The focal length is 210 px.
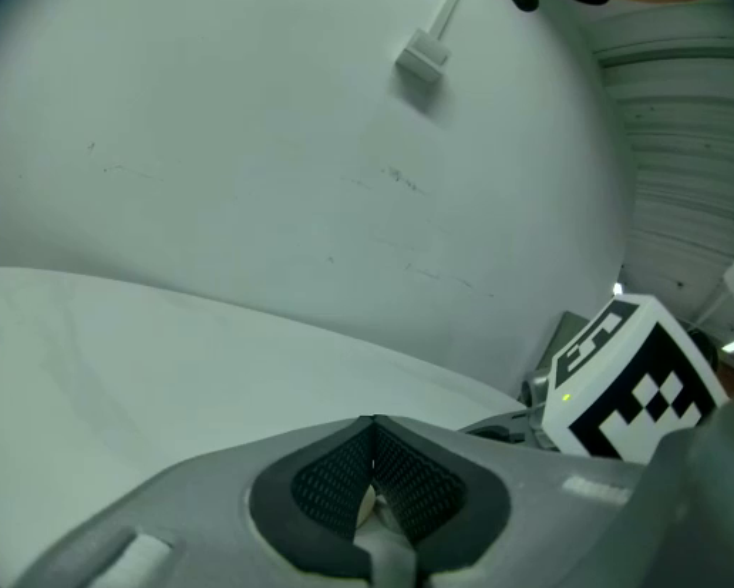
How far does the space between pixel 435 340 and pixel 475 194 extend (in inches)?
14.77

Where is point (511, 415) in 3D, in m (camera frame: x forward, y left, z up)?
(0.133, -0.113, -0.094)

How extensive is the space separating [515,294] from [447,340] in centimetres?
29.2

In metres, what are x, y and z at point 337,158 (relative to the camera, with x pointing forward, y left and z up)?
(0.343, 0.052, 0.235)

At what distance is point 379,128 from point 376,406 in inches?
17.85

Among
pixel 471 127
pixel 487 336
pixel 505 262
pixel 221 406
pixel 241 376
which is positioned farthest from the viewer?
pixel 487 336

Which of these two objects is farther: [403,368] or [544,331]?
[544,331]

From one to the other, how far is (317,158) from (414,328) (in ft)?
1.32

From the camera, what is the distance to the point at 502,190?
47.2cm

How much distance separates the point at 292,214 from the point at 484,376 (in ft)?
2.50

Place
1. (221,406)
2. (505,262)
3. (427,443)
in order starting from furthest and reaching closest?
1. (505,262)
2. (221,406)
3. (427,443)

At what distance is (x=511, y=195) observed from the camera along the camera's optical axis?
486 mm

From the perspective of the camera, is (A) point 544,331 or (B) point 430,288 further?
(A) point 544,331

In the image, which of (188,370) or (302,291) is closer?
(188,370)

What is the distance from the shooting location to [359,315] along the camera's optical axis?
43.9 centimetres

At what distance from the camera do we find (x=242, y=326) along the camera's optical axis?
0.30 metres

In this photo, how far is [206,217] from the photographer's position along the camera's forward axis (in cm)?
30.1

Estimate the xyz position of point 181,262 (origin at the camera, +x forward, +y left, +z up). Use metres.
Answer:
(0.303, 0.314, 0.058)

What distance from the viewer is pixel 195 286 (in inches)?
12.65

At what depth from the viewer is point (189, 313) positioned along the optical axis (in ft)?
0.88

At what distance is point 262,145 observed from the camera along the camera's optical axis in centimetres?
29.9

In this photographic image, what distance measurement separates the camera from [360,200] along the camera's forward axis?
0.38 m

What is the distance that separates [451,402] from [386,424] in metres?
0.27
